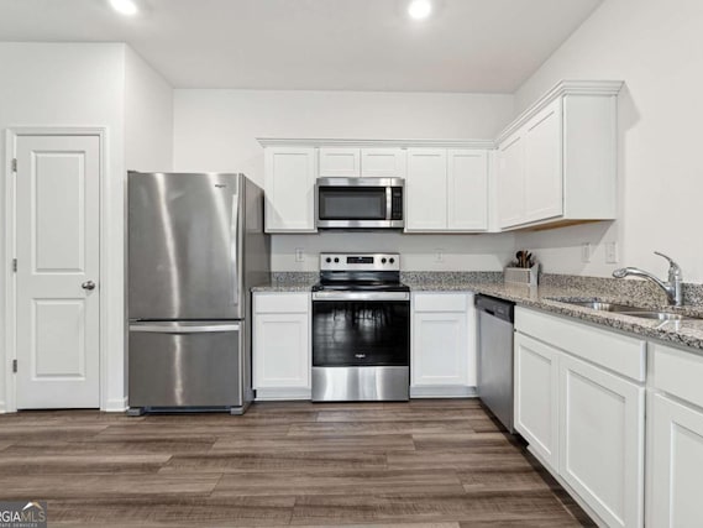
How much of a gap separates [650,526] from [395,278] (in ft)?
8.48

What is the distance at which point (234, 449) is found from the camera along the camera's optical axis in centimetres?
238

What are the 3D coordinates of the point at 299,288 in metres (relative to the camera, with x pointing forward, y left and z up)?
(3.11, 0.40, -0.19)

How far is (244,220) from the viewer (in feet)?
9.63

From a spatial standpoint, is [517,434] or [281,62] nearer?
[517,434]

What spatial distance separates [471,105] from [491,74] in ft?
1.33

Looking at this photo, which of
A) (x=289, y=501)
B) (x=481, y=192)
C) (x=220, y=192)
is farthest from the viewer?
(x=481, y=192)

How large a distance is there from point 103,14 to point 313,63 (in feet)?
4.73

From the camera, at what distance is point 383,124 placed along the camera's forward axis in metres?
3.75

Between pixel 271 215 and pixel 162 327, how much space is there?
1207 mm

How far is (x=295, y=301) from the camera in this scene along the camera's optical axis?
3.11 meters

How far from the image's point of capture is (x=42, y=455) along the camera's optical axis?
7.66ft

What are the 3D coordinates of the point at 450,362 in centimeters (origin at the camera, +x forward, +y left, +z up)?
(312, -79, -79)

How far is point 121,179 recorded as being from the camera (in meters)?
3.00

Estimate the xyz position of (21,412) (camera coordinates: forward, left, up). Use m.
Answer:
(3.00, 2.44, -1.10)

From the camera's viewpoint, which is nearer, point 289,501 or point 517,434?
point 289,501

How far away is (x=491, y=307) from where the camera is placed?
8.95 ft

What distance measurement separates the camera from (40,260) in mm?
3000

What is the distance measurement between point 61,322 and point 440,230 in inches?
120

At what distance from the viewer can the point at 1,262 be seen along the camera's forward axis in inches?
118

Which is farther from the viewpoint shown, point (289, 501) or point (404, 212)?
point (404, 212)

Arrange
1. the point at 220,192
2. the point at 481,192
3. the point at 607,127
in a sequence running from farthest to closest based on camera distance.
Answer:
the point at 481,192, the point at 220,192, the point at 607,127

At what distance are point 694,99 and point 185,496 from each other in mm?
3012
